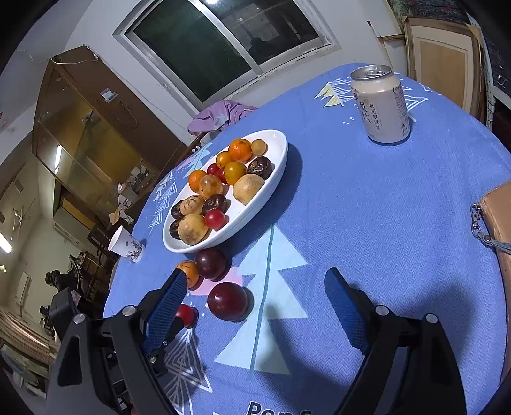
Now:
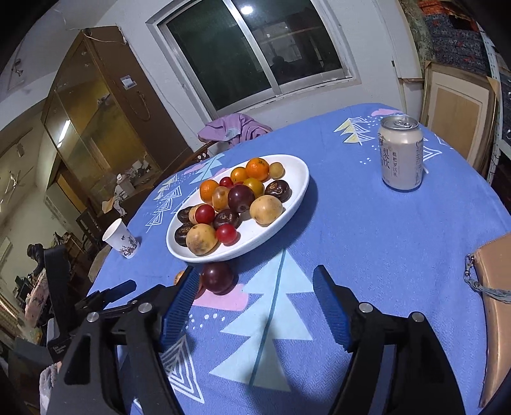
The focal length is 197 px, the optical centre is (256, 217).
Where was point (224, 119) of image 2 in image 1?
[210, 109]
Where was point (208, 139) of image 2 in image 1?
[198, 131]
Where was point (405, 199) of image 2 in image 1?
[394, 152]
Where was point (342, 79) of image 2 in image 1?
[321, 47]
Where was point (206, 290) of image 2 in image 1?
[204, 279]
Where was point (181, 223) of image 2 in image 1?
[174, 218]
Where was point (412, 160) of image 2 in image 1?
[393, 109]
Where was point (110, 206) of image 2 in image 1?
[117, 216]
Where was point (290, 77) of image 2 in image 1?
[269, 55]
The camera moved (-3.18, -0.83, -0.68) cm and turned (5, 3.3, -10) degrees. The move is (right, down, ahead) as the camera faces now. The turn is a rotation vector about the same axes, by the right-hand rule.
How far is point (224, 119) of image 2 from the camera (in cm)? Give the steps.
In image 1: (210, 109)
Lens distortion: too large to triangulate
Estimated depth ≈ 107.3 cm
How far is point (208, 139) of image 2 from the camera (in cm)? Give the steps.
In image 1: (198, 131)
Lens distortion: too large to triangulate
Estimated depth ≈ 114.0 cm
